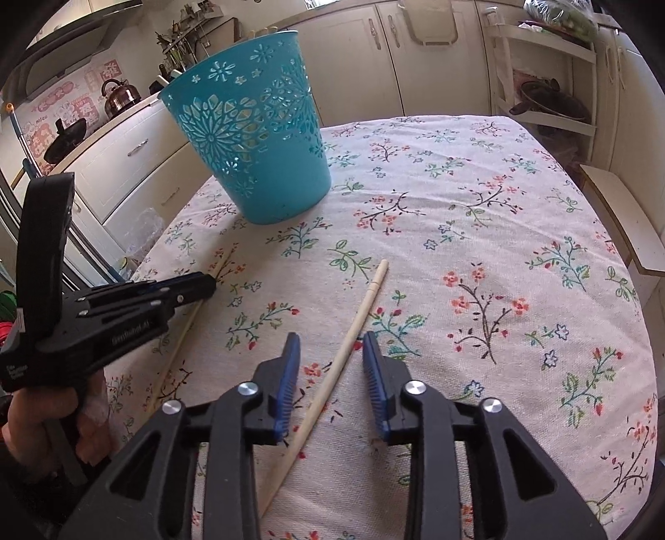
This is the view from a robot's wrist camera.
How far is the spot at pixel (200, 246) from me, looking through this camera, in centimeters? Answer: 25
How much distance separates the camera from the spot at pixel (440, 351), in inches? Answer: 4
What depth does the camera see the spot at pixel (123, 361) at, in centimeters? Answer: 17
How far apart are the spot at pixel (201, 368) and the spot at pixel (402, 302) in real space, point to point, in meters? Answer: 0.14
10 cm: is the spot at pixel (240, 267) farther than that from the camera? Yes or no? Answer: Yes
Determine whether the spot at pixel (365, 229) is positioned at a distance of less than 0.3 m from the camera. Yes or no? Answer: Yes
